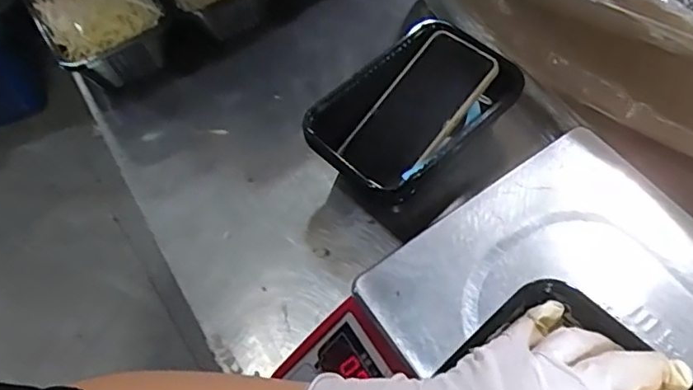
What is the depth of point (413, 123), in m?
0.51
